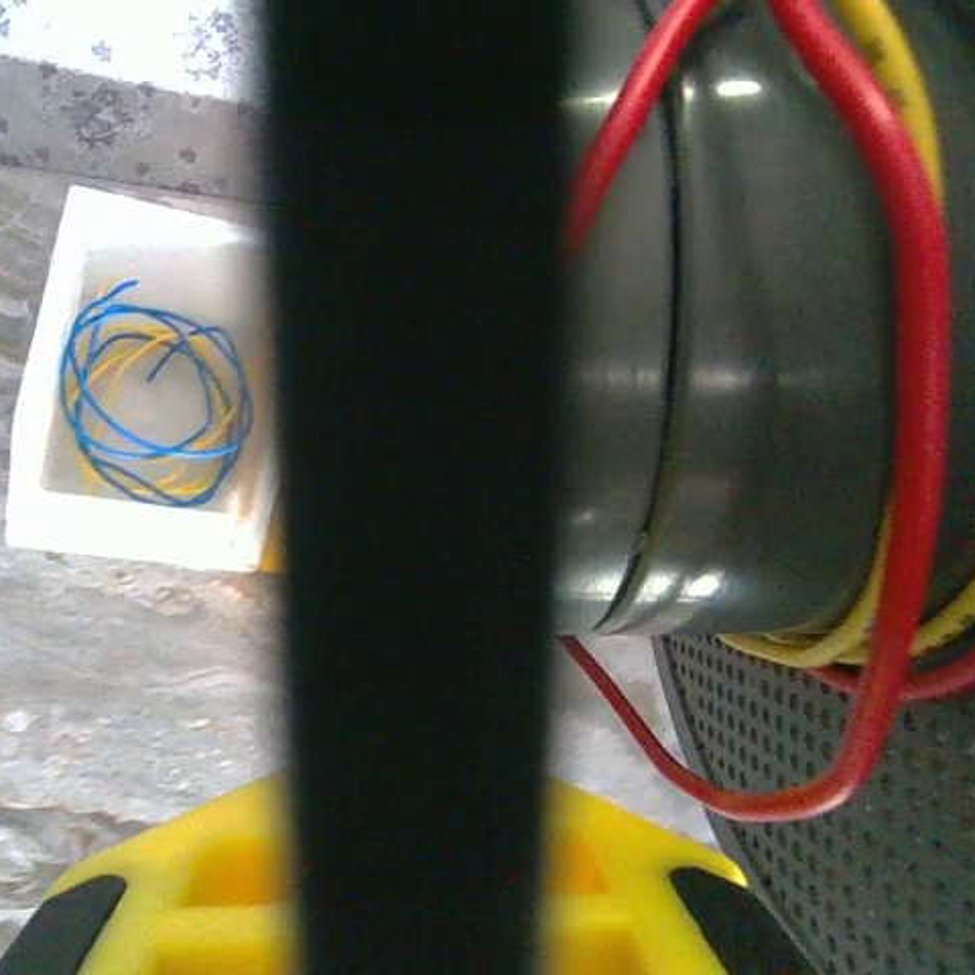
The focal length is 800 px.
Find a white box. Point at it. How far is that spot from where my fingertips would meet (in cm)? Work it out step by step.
Where the fingertips would meet: at (388, 788), depth ≈ 9.3 cm
White box: at (198, 265), depth ≈ 44.5 cm
Forward = object depth - fingertip depth = 44.5 - 9.3 = 35.2 cm
Right of the fingertips ≈ -10.2 cm
Down from the fingertips ≈ -16.0 cm
Total distance = sqrt(forward^2 + right^2 + down^2) = sqrt(35.2^2 + (-10.2)^2 + (-16.0)^2) = 40.0 cm
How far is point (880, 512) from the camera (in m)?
0.072
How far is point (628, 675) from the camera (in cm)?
49.4
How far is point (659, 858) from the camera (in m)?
0.065
